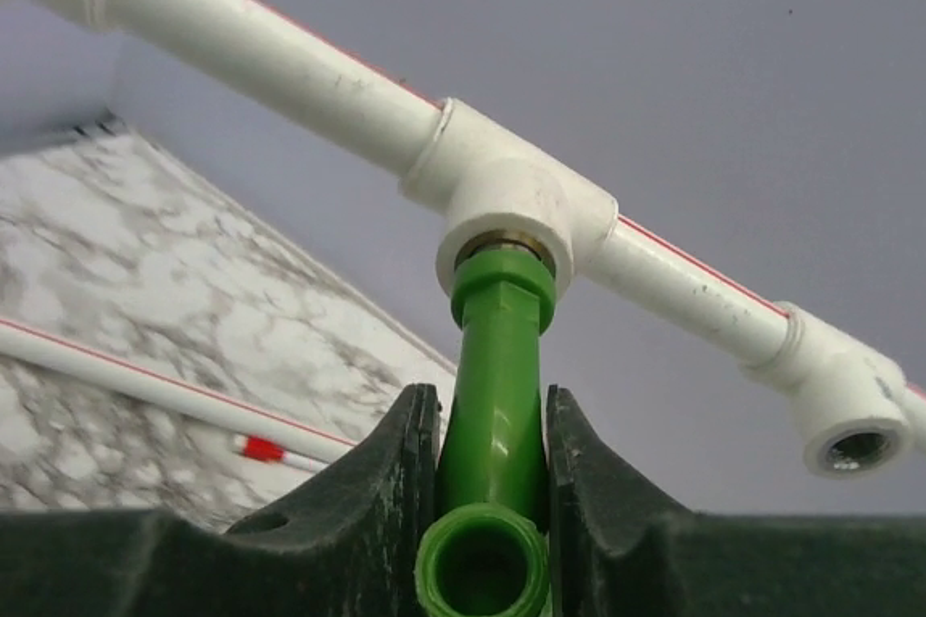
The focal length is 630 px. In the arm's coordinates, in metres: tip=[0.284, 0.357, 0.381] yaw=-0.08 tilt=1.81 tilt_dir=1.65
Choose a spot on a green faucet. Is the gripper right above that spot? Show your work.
Green faucet: at (496, 397)
Going straight down, the gripper lands at: (495, 403)
Offset right in the picture: about -0.007 m
Offset up in the picture: about -0.016 m
Picture right, in the arm's axes = (cos(yaw), sin(yaw)) = (cos(-0.08), sin(-0.08)) = (0.997, -0.080)
Picture up, in the arm's axes = (-sin(yaw), cos(yaw)) = (0.080, 0.997)
Move = offset right * picture right + offset up * picture up = -0.007 * (0.997, -0.080) + (-0.016) * (0.080, 0.997) = (-0.008, -0.015) m
Target = tip + move = (0.284, 0.357) + (-0.008, -0.015) = (0.276, 0.342) m
Distance to move = sqrt((-0.008)^2 + (-0.015)^2) = 0.017 m
Lined up (within 0.02 m)? 0.017 < 0.02, so yes
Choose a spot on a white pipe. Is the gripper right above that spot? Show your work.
White pipe: at (240, 26)
Going straight down, the gripper lands at: (495, 403)
Offset right in the picture: about -0.096 m
Offset up in the picture: about 0.066 m
Picture right, in the arm's axes = (cos(yaw), sin(yaw)) = (cos(-0.08), sin(-0.08)) = (0.997, -0.080)
Picture up, in the arm's axes = (-sin(yaw), cos(yaw)) = (0.080, 0.997)
Move = offset right * picture right + offset up * picture up = -0.096 * (0.997, -0.080) + 0.066 * (0.080, 0.997) = (-0.090, 0.073) m
Target = tip + move = (0.284, 0.357) + (-0.090, 0.073) = (0.194, 0.430) m
Distance to move = sqrt((-0.090)^2 + 0.073^2) = 0.116 m
Lined up (within 0.02 m)? 0.116 >= 0.02, so no
